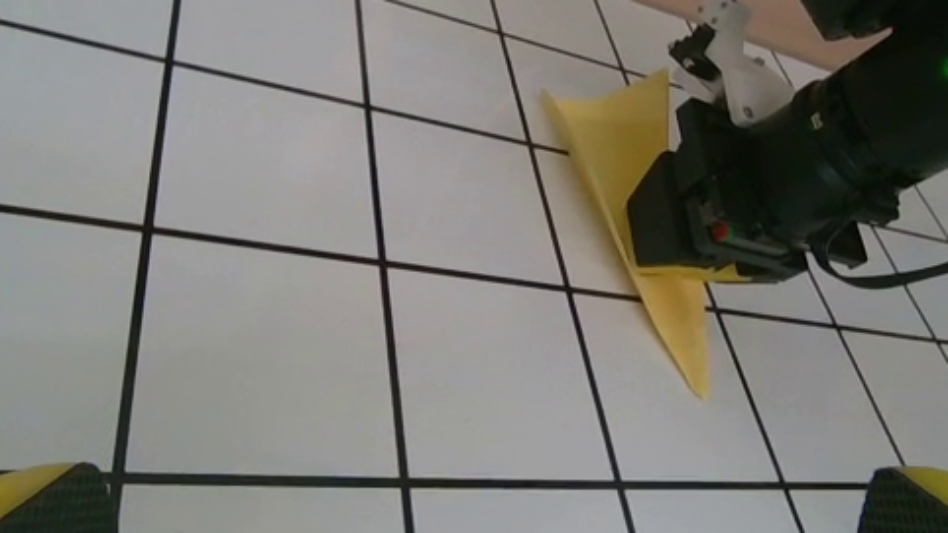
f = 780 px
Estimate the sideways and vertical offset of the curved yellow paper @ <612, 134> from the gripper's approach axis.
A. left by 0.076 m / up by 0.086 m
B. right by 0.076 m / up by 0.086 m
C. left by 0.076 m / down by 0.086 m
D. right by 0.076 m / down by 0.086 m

D

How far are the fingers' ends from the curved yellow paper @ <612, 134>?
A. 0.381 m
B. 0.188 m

A

